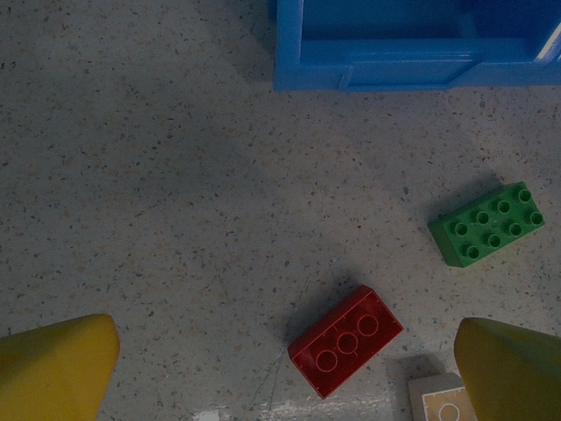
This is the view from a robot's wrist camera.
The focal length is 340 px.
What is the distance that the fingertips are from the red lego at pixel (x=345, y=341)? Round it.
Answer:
13 cm away.
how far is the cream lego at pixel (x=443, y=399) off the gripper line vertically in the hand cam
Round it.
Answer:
Moving 12 cm down aligns it.
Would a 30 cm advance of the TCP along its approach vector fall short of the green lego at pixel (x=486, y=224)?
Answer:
no
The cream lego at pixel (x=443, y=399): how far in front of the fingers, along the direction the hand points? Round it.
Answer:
6 cm more.
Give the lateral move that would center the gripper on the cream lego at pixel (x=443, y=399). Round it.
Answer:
My estimate is 10 cm to the right.
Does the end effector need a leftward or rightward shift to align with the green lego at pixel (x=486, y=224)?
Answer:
right
